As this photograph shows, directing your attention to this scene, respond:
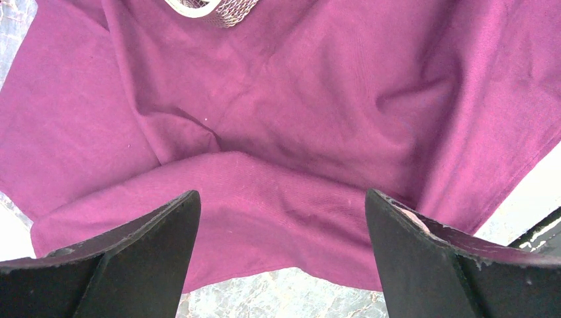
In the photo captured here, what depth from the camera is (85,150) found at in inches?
13.99

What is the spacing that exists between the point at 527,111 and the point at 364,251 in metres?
0.187

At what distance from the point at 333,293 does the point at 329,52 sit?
0.253 m

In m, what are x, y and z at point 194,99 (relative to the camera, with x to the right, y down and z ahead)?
(-0.099, -0.066, 0.312)

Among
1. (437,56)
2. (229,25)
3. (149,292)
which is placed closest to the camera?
(149,292)

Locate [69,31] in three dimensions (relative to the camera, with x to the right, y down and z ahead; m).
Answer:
(-0.256, -0.152, 0.336)

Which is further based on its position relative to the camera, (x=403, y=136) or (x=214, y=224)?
(x=214, y=224)

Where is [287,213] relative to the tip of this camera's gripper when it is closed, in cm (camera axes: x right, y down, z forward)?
(0.4, 2.9, 10.3)

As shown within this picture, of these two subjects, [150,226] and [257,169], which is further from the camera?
[257,169]

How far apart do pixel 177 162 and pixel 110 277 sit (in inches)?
8.93

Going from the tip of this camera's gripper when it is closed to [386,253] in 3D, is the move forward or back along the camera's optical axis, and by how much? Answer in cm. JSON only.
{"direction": "back", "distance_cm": 3.2}

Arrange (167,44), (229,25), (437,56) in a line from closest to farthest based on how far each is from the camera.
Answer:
(437,56)
(229,25)
(167,44)

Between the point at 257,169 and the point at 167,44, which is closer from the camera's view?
the point at 257,169

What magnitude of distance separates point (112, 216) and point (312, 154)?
0.754 feet

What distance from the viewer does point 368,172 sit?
283 millimetres

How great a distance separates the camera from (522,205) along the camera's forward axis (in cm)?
25.9

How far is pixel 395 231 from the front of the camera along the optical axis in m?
0.106

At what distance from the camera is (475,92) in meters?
0.224

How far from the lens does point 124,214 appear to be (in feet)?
1.008

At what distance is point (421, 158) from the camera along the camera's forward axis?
261 millimetres

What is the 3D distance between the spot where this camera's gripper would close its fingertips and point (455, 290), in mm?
92

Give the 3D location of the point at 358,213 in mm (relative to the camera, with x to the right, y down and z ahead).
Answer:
(69, 50, 266)

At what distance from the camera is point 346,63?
272mm

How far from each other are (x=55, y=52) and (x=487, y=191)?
501mm

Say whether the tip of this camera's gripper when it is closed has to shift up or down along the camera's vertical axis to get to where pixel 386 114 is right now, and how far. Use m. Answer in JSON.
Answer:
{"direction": "up", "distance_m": 0.061}

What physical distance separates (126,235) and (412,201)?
0.244 meters

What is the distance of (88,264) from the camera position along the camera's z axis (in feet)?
0.209
